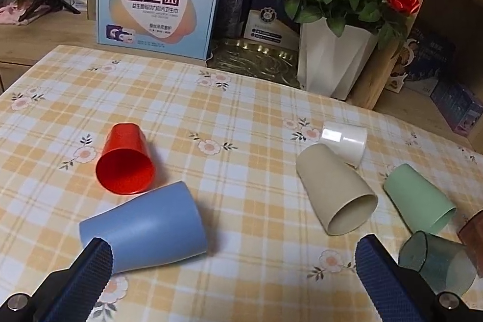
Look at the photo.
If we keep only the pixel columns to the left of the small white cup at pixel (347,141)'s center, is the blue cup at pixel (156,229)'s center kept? yes
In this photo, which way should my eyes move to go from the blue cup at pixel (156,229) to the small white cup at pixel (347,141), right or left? right
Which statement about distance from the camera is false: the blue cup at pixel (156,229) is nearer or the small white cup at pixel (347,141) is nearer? the small white cup is nearer
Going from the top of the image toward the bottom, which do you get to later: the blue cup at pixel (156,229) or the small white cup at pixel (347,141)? the blue cup
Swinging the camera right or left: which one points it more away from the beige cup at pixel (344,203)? left
